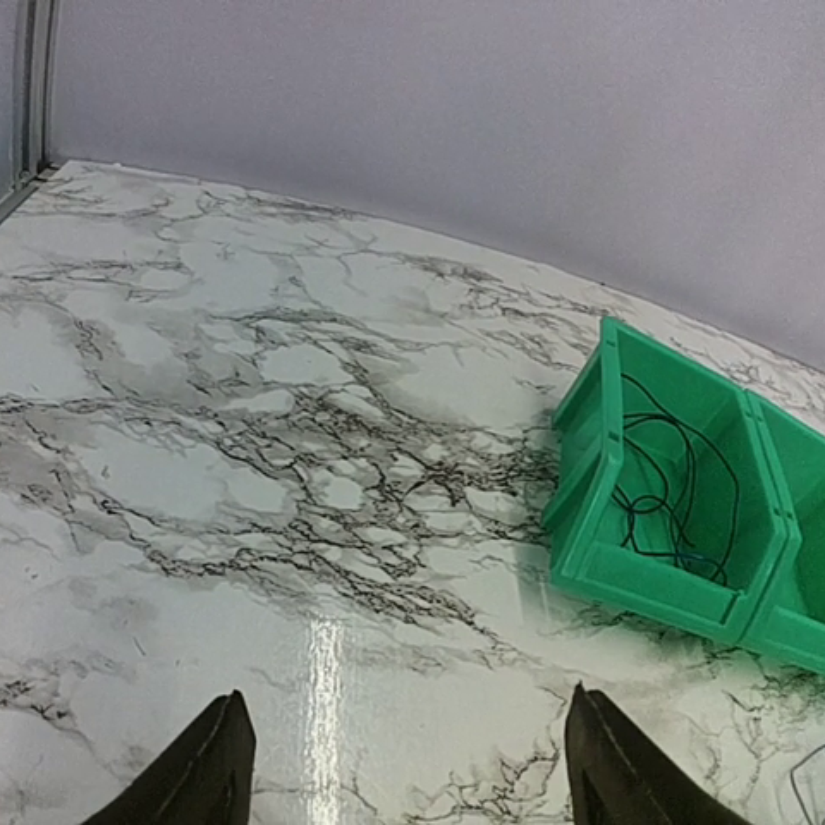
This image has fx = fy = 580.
Which way should the green bin at pixel column 674, row 602 slide to reach the nearer side edge of the photo, right or left? right
If we cropped this photo down to only its right half, would the marble at pixel column 208, row 439 still be in it? no
